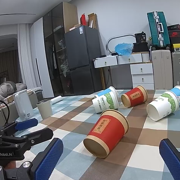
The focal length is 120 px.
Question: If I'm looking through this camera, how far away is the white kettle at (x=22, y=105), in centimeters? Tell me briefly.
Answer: Roughly 83.0 cm.

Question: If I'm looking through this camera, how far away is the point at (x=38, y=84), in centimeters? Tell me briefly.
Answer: Roughly 326.8 cm.

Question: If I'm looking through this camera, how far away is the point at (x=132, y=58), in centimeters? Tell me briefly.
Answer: Roughly 171.7 cm.

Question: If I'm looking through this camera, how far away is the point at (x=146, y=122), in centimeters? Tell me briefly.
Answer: Roughly 28.9 cm.

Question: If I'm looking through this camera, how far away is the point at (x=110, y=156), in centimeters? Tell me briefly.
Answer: Roughly 20.1 cm.

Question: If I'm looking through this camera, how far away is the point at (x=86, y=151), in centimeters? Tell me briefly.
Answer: Roughly 23.4 cm.

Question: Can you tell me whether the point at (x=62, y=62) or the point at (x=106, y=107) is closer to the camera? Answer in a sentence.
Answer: It's the point at (x=106, y=107).

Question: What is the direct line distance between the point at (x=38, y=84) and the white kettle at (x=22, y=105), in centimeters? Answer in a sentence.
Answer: I get 265.2 cm.

